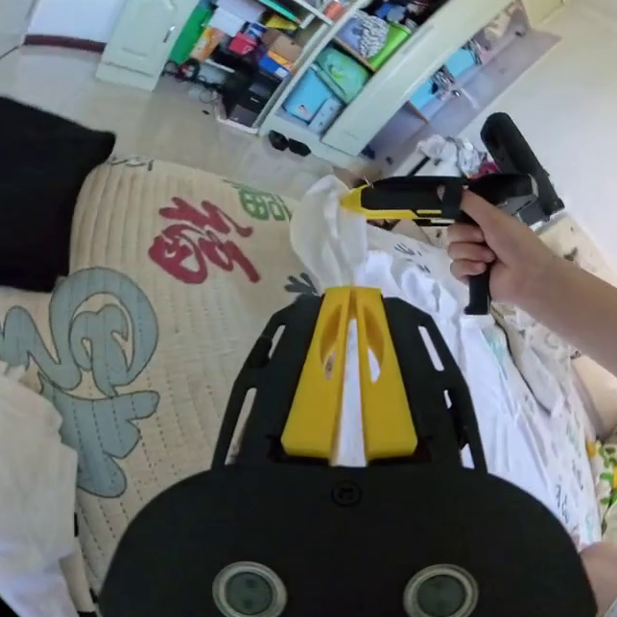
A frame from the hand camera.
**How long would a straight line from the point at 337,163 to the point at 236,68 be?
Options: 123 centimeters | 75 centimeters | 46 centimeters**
123 centimeters

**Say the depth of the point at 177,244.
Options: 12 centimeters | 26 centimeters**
26 centimeters

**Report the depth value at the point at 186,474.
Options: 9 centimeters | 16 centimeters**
16 centimeters

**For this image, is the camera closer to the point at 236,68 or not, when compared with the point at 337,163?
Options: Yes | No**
Yes

